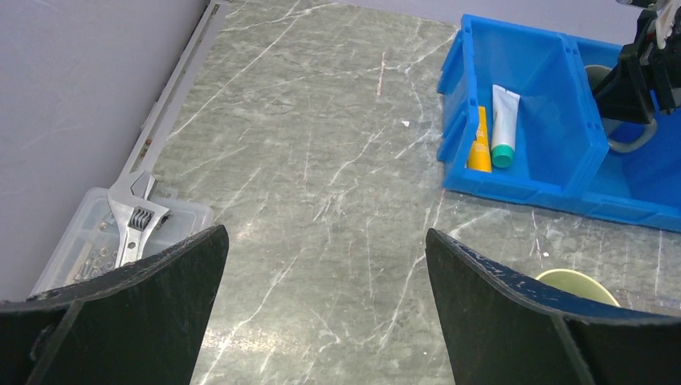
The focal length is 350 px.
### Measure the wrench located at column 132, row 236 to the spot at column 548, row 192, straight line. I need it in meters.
roughly 0.466 m

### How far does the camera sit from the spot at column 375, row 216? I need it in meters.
roughly 0.440 m

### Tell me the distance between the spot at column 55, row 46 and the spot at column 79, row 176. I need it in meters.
roughly 0.140 m

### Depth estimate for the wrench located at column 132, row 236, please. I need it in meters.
roughly 0.338 m

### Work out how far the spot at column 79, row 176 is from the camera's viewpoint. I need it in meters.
roughly 0.399 m

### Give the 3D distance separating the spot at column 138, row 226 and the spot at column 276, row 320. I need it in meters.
roughly 0.169 m

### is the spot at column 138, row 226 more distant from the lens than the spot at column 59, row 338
yes

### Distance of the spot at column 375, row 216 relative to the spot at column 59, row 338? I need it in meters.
roughly 0.391 m

